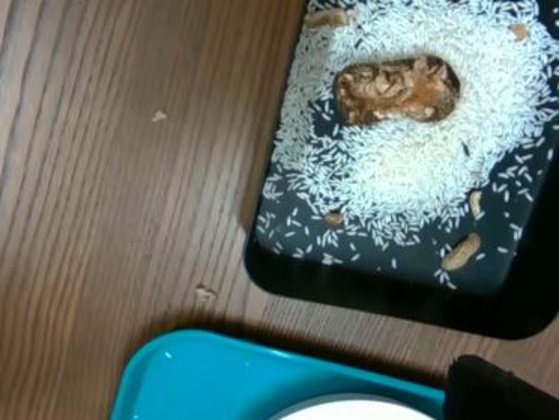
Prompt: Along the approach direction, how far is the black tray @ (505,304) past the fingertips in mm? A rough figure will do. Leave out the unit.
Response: 178

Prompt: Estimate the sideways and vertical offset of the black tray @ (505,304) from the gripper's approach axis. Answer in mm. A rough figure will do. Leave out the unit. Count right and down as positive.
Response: (186, 122)

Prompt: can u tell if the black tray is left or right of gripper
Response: right

